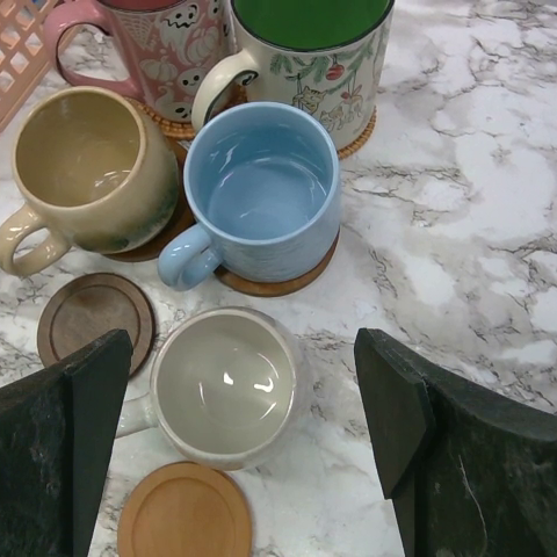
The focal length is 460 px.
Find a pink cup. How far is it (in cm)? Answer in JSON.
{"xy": [170, 41], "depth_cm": 28.7}
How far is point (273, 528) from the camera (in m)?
0.304
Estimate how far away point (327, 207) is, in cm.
25.8
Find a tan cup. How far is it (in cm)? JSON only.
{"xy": [94, 163], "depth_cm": 34.0}
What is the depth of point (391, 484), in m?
0.112
